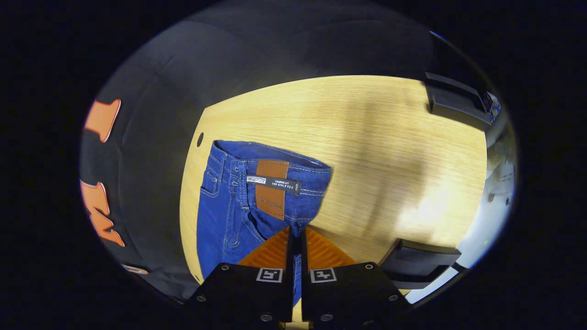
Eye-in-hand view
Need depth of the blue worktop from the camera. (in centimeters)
Blue worktop not found
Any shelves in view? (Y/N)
N
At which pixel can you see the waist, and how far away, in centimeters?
(x=275, y=172), 16.1 cm
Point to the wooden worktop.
(x=367, y=137)
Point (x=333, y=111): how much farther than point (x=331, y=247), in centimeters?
5.8 cm
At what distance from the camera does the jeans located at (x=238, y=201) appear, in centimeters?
19.4 cm
